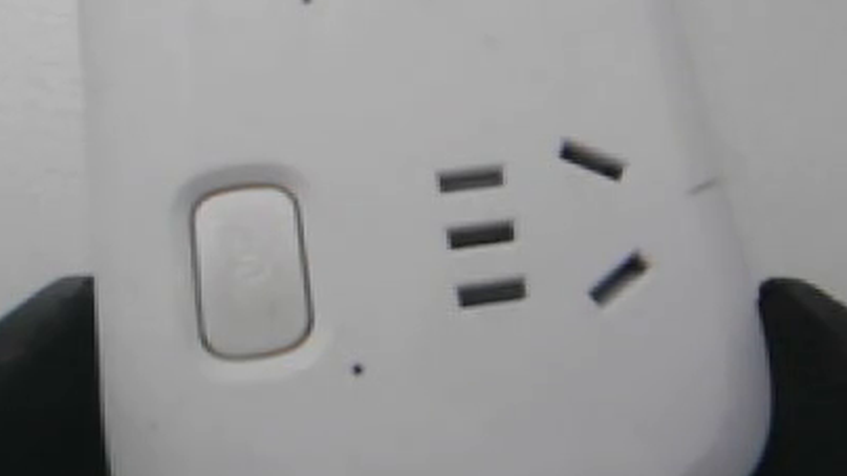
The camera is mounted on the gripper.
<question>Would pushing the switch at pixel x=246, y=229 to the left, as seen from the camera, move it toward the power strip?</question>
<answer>no</answer>
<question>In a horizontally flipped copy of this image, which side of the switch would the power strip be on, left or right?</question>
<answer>left</answer>
